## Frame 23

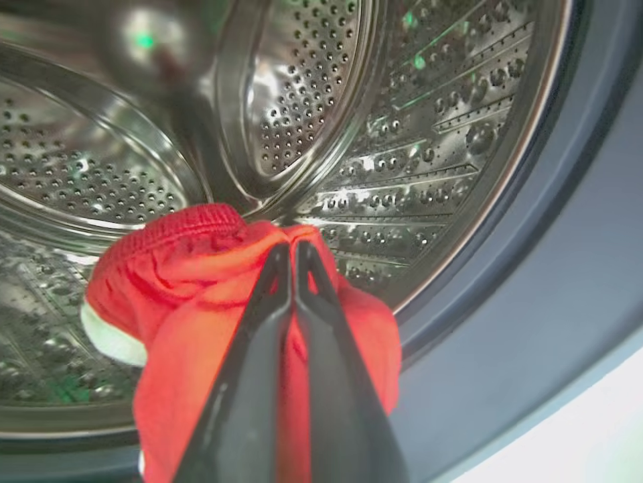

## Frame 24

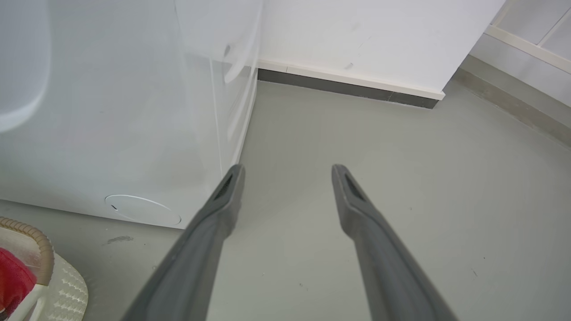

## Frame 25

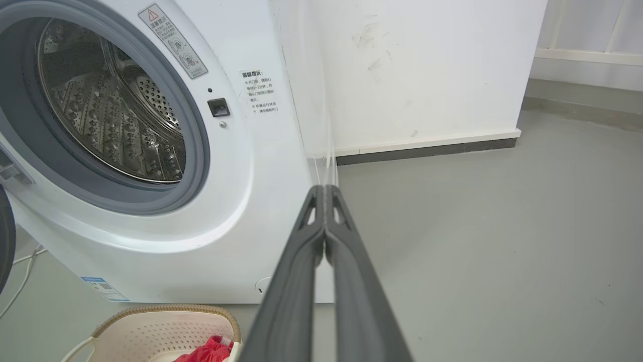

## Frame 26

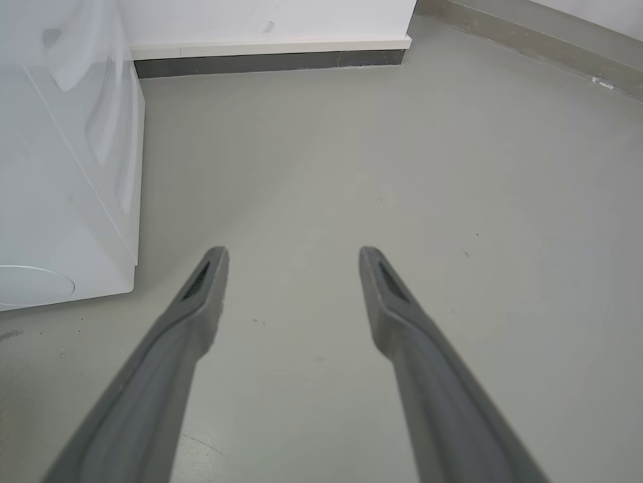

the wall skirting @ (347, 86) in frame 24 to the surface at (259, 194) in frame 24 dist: 0.546m
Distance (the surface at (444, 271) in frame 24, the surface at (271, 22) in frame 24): 0.791m
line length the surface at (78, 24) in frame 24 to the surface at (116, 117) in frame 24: 0.082m
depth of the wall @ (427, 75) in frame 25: 0.827m
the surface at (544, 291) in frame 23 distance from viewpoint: 0.173m
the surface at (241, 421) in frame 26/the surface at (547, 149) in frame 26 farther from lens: The surface at (547, 149) in frame 26
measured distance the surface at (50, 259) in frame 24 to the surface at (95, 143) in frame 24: 0.148m
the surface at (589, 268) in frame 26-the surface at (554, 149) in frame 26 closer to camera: The surface at (589, 268) in frame 26
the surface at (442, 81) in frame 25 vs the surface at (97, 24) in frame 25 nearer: The surface at (97, 24) in frame 25
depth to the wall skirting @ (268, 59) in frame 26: 0.820m
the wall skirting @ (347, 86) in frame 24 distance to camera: 0.814m
